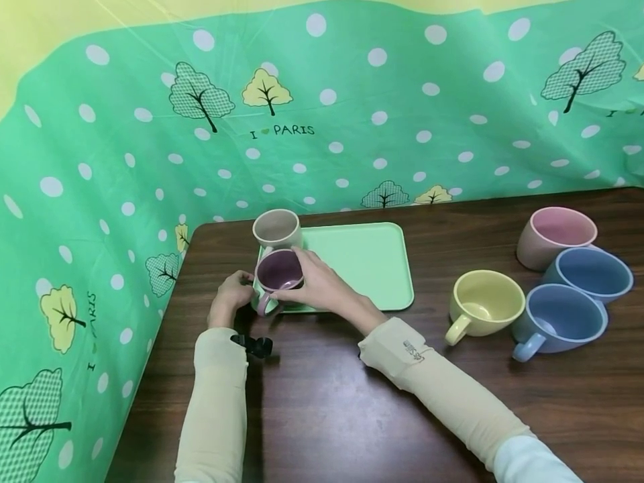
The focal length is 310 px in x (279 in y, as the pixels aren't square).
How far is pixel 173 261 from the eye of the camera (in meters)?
0.672

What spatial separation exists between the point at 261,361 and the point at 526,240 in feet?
1.665

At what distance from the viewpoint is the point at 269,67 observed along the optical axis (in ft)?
1.480

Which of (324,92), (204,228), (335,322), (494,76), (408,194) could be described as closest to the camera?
(494,76)

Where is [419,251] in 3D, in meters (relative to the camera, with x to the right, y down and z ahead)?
(0.192, 0.022, 0.618)

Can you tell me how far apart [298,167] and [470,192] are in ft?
1.232

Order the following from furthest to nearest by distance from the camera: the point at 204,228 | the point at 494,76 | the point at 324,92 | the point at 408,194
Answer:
the point at 204,228
the point at 408,194
the point at 324,92
the point at 494,76

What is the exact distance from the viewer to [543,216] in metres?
0.519

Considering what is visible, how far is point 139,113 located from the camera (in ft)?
1.674

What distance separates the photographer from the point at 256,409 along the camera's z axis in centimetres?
48.8

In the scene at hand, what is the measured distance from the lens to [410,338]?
389 millimetres

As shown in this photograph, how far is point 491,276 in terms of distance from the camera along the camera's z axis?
0.454 metres

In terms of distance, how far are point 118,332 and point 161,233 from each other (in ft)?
0.796

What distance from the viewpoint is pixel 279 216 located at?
1.949 ft

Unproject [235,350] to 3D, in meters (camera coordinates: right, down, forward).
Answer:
(-0.120, 0.168, 0.432)

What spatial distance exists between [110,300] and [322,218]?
0.457 meters

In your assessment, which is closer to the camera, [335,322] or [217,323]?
[217,323]

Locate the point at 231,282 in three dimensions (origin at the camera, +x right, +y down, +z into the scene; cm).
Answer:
(-16.2, 8.1, 55.6)

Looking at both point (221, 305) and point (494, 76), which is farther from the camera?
point (221, 305)

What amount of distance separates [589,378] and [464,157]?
1.404ft

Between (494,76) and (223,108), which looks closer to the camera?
(494,76)

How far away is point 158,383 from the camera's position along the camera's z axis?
0.533 m

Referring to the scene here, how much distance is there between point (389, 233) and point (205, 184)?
41.1 cm
